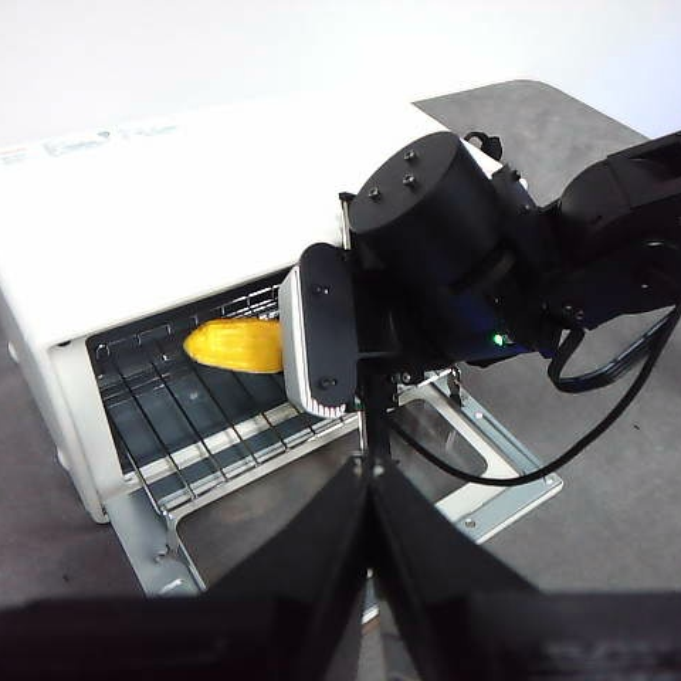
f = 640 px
Query: Starting from the middle of the photo, should the arm slide left or right to touch the corn at (237, 344)? Answer in JSON.
Result: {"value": "left"}
Query: To fix the centring error on the oven at (187, 185), should the camera be rotated left or right? Answer in JSON.
Result: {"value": "left"}
Query: To move the corn at (237, 344) toward the middle of the image, do I slide it left or right? Answer in JSON.
Result: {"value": "right"}
